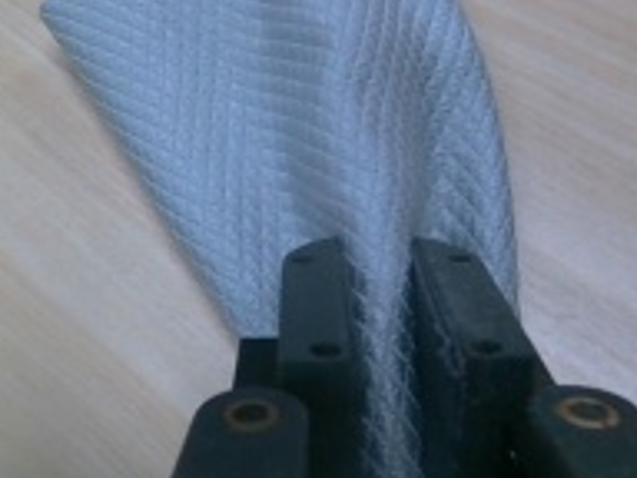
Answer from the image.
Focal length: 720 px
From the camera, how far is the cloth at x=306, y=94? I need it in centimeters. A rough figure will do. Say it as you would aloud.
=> ten centimetres
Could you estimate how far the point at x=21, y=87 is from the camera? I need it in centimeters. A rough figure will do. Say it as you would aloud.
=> fifteen centimetres
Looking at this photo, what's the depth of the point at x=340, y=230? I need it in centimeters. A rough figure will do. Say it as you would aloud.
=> ten centimetres
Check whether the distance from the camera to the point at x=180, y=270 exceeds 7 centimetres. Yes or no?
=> yes
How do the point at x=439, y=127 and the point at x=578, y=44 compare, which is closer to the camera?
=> the point at x=439, y=127
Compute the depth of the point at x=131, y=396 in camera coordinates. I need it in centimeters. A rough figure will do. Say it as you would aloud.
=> twelve centimetres
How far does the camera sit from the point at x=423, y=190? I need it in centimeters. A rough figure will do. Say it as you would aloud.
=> ten centimetres
